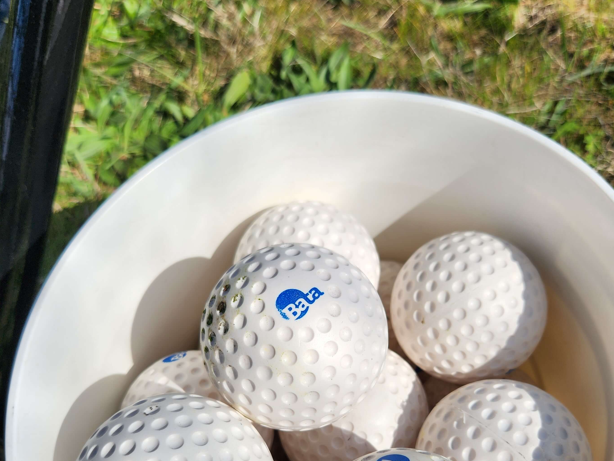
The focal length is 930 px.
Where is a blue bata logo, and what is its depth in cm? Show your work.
Location: (296, 302)
Edge pixels: (277, 309), (321, 292)
Size in pixels = √((321 - 277)² + (309 - 292)²) = 47 px
True size ≈ 2.1 cm
Depth = focal length × true size / size in pixels = 930 × 2.1 / 47 = 41.6 cm
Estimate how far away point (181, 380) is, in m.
0.49
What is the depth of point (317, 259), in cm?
44.4
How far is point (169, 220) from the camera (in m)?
0.50
